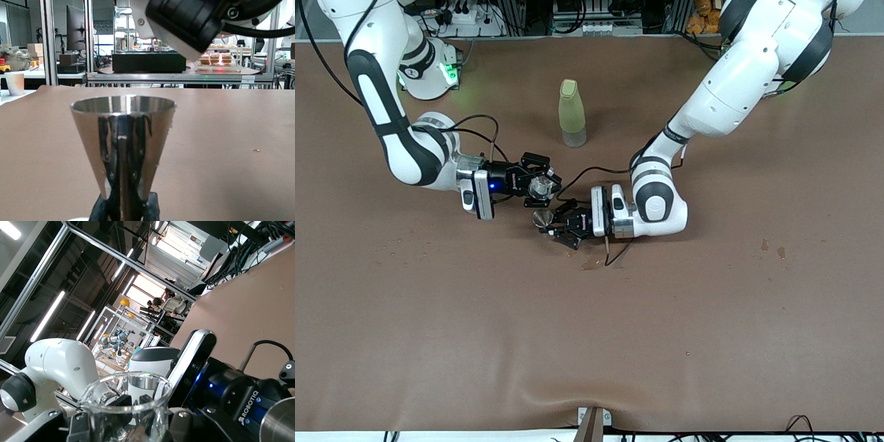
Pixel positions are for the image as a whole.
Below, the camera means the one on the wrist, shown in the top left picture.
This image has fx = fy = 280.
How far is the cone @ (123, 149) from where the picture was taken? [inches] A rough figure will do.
I'd say 4 in.

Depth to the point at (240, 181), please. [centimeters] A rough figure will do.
Its depth is about 39 cm.

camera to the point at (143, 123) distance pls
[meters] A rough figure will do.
I'd estimate 0.11 m.

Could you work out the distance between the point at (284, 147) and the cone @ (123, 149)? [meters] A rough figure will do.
Roughly 0.50 m.

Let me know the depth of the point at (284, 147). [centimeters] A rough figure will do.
The point at (284, 147) sits about 53 cm away.

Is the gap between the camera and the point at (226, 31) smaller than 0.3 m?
Yes.

